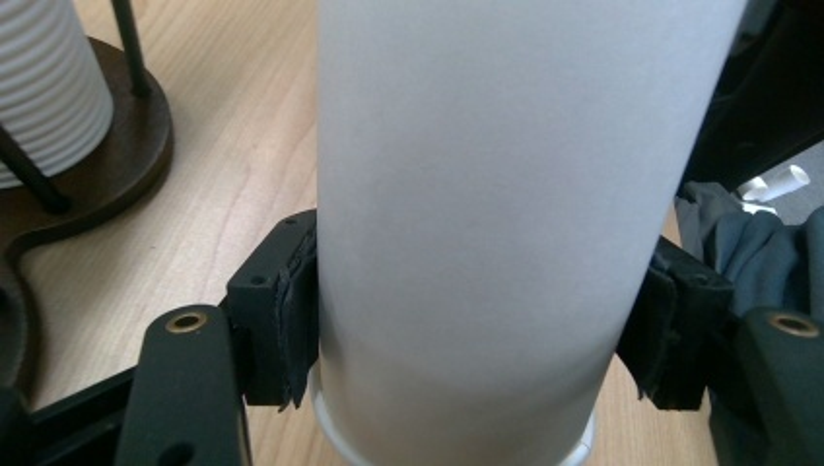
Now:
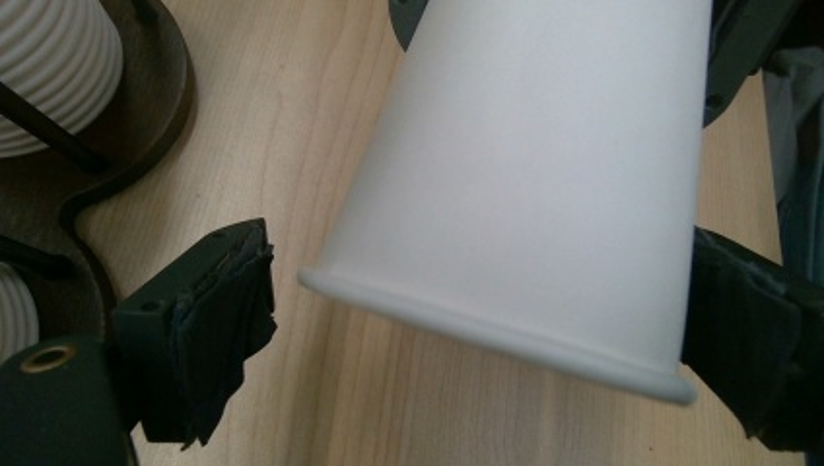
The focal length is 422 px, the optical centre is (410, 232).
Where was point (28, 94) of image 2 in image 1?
[15, 133]
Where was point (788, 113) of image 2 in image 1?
[694, 233]
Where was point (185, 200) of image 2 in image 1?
[139, 250]
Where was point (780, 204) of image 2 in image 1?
hidden
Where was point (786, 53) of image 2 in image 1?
[690, 187]
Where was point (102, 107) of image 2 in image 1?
[79, 157]
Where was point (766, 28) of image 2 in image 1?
moved
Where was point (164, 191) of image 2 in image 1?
[120, 239]
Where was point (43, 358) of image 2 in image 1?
on the gripper
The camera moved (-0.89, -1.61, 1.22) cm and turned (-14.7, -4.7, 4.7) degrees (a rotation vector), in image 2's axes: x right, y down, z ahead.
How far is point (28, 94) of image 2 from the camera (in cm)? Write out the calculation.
In image 1: (15, 133)
Lens distortion: small
Without the rotation = (15, 133) rotated by (14.7, 4.7, -4.7) degrees = (35, 55)
Disparity in y = 55 - 94 = -39 px
Pixels from centre = 55 - 232 = -177 px
Depth = (focal length × move down - pixels from centre × move ahead) / disparity = (422 × (-1.61) - (-177) × 1.22) / (-39) = (-679.42 - (-215.94)) / (-39) = -463.48 / (-39) = 11.9 cm
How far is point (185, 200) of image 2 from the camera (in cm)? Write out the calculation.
In image 1: (139, 250)
Lens distortion: small
Without the rotation = (139, 250) rotated by (14.7, 4.7, -4.7) degrees = (180, 163)
Disparity in y = 163 - 200 = -37 px
Pixels from centre = 163 - 232 = -69 px
Depth = (focal length × move down - pixels from centre × move ahead) / disparity = (422 × (-1.61) - (-69) × 1.22) / (-37) = (-679.42 - (-84.18)) / (-37) = -595.24 / (-37) = 16.1 cm
